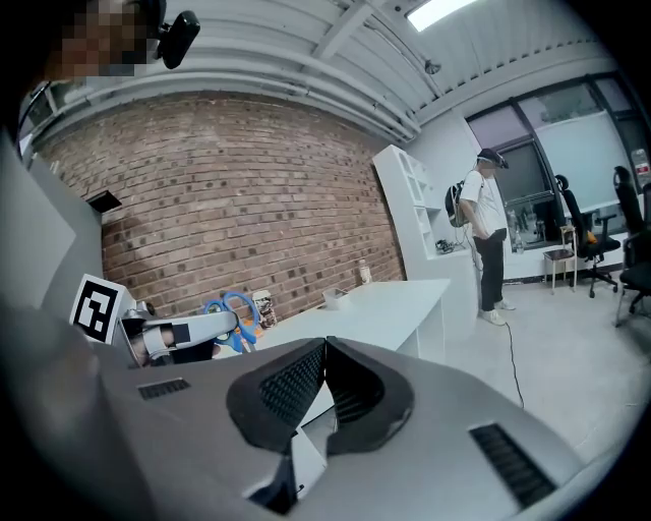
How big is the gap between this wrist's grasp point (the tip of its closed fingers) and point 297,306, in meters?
0.805

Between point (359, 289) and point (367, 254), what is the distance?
0.350 m

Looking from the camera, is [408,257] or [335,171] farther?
[408,257]

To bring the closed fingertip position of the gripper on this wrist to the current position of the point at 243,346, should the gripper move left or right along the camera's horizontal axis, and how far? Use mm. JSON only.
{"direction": "left", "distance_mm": 97}

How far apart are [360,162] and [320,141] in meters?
0.468

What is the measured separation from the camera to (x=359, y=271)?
117.1cm

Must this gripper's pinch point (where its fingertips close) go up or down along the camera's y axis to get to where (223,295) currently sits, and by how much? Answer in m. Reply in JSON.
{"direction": "down", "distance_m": 0.113}

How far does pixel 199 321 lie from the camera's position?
129 millimetres

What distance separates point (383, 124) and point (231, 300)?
253.0 cm

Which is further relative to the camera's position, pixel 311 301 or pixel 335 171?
pixel 335 171

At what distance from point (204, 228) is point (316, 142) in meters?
1.091

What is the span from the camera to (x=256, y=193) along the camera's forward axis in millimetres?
809

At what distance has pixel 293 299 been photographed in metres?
0.860

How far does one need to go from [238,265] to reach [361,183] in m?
1.245

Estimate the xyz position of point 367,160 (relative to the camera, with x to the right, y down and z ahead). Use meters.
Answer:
(0.448, -1.099, 1.467)

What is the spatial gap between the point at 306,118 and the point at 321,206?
2.993 ft

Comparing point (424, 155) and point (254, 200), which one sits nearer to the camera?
point (254, 200)

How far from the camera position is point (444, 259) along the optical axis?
1.119 m

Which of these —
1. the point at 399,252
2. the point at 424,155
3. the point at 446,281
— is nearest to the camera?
the point at 446,281

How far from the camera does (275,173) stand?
2.897 feet

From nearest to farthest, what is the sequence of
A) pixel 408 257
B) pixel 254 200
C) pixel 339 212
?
pixel 254 200, pixel 339 212, pixel 408 257

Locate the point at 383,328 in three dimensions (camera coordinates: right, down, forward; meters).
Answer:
(0.189, 0.218, 0.466)

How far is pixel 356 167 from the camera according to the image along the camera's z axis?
1335 millimetres

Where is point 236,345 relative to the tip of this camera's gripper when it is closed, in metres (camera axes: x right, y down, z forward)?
(-0.104, 0.051, 0.055)

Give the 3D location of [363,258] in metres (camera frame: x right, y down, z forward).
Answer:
(0.298, -0.021, 1.212)

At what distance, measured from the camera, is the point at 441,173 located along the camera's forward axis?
1774mm

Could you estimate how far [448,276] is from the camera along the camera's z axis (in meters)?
1.110
